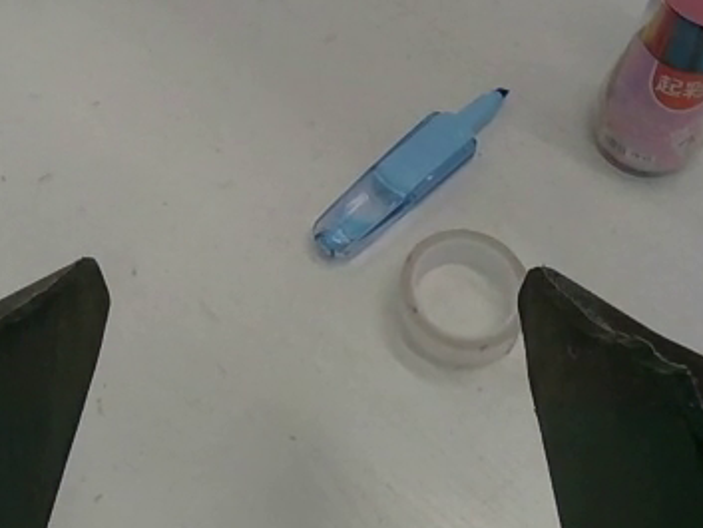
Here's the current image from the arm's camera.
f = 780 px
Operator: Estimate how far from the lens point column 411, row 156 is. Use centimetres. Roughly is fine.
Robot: It's roughly 33 cm from the lens.
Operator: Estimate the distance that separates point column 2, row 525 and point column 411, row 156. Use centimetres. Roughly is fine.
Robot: roughly 25 cm
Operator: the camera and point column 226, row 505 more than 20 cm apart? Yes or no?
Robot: Yes
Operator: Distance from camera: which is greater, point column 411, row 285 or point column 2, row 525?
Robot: My answer is point column 411, row 285.
